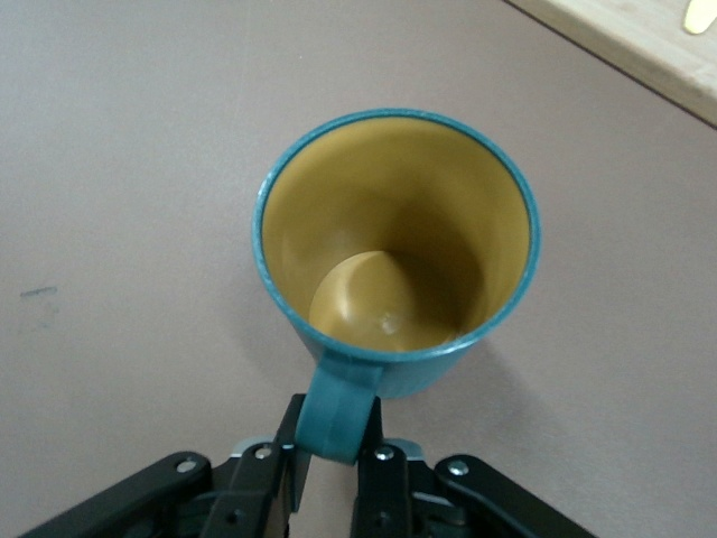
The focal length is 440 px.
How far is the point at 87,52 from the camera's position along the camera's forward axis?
0.316 m

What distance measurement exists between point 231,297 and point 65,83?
8.54 inches

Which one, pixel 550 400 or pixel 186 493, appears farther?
pixel 550 400

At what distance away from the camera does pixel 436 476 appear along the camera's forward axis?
0.368 feet

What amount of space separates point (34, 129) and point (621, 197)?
1.215 ft

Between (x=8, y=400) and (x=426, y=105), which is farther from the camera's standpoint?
(x=426, y=105)

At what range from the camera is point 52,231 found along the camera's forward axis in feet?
0.828

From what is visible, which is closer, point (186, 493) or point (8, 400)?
point (186, 493)

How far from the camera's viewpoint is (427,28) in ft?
1.004

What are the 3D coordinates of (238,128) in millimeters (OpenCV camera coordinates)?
(-79, -93, 277)

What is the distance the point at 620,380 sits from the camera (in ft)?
0.658

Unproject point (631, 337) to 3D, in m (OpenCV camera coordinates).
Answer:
(0.130, 0.031, 0.208)

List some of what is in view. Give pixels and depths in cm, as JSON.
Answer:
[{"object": "cup", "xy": [398, 241], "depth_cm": 20.7}]

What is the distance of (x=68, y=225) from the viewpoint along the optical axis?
0.832ft

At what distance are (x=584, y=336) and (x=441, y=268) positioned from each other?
0.078 m

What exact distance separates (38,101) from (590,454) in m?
0.395

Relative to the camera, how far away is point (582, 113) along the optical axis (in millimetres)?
267

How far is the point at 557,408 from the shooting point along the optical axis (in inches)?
7.75
